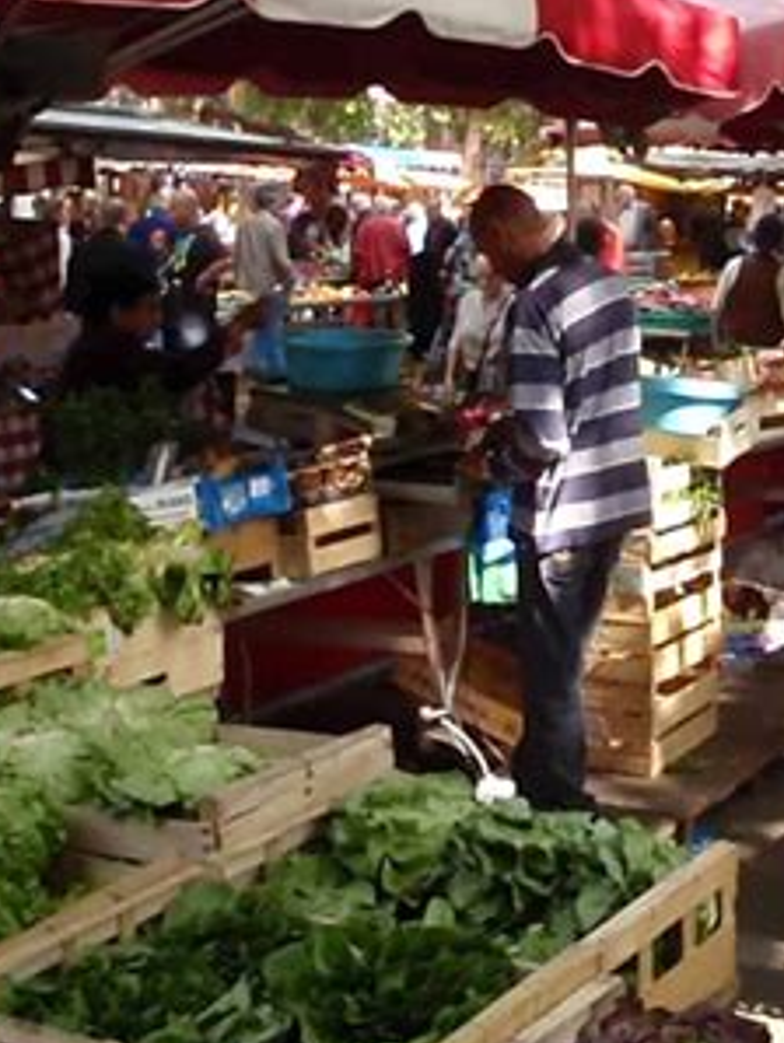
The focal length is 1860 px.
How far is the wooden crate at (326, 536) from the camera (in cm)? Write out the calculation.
Opposite edges: (281, 550), (382, 524)
Physical span ≈ 30.9 cm
Span in pixels = √((382 − 281)² + (550 − 524)²) = 104 px
Distance from the camera = focal length × physical span / span in pixels = 1860 × 30.9 / 104 = 552.6 cm
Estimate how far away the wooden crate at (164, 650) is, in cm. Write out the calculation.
Opposite edges: (102, 661), (224, 655)
Physical span ≈ 29.7 cm
Span in pixels = √((224 − 102)² + (661 − 655)²) = 122 px
Distance from the camera = focal length × physical span / span in pixels = 1860 × 29.7 / 122 = 452.8 cm
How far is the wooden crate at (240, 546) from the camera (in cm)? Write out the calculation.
Opposite edges: (208, 538), (282, 538)
Physical span ≈ 20.9 cm
Span in pixels = 282 − 208 = 74 px
Distance from the camera = focal length × physical span / span in pixels = 1860 × 20.9 / 74 = 525.3 cm
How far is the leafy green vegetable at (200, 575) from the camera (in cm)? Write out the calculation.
Opposite edges: (194, 527), (194, 620)
Physical span ≈ 22.9 cm
Span in pixels = 620 − 527 = 93 px
Distance from the camera = focal length × physical span / span in pixels = 1860 × 22.9 / 93 = 458.0 cm
